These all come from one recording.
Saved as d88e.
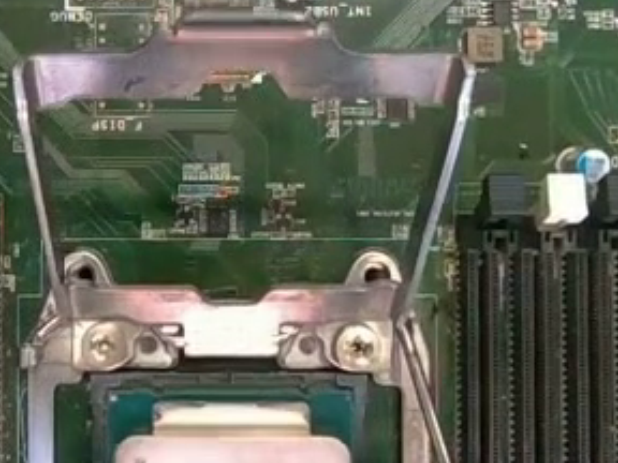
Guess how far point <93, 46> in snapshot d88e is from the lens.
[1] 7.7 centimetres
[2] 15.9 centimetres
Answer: [2] 15.9 centimetres
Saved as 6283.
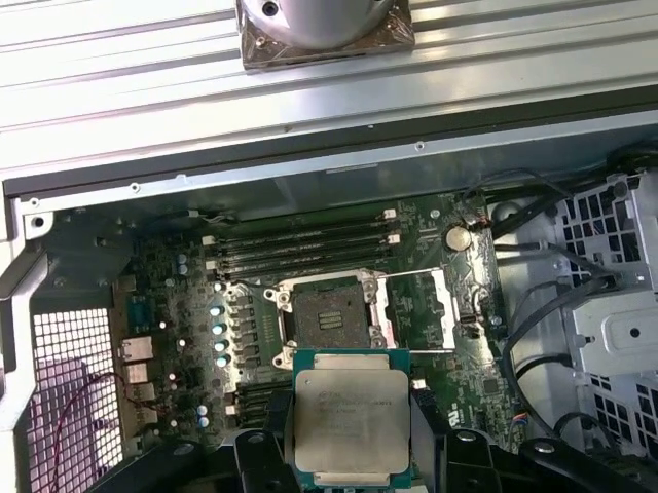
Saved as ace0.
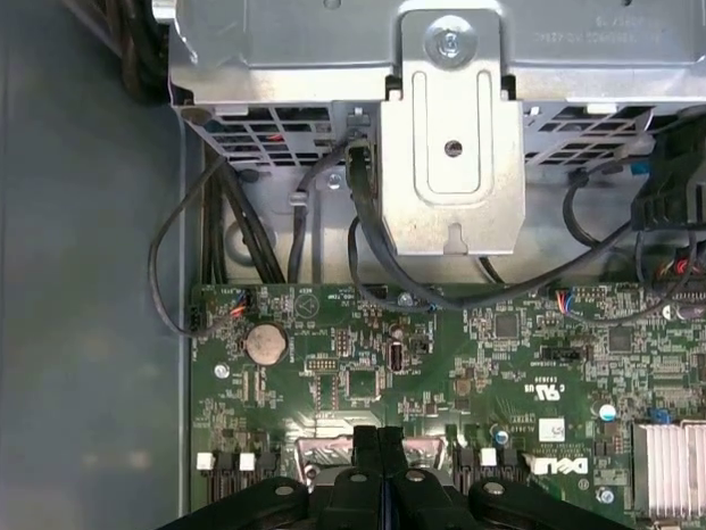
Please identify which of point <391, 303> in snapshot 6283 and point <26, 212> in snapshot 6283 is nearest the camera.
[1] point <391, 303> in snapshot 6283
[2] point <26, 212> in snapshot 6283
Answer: [2] point <26, 212> in snapshot 6283
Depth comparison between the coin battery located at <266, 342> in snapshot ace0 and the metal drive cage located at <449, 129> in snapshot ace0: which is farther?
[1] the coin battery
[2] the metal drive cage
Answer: [1] the coin battery
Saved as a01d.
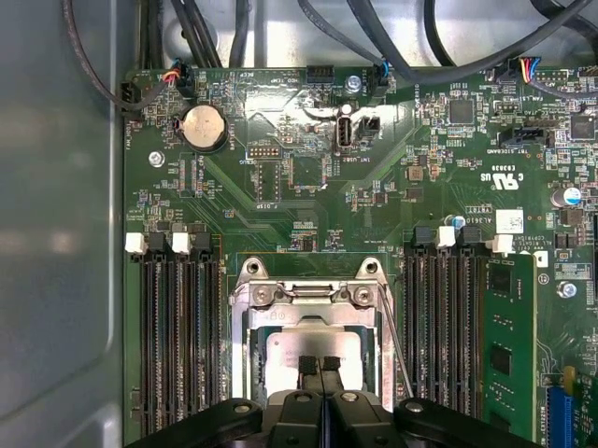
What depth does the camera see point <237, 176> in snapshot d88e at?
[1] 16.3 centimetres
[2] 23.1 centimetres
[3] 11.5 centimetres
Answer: [1] 16.3 centimetres
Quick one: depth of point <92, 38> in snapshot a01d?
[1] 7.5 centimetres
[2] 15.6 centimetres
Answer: [2] 15.6 centimetres
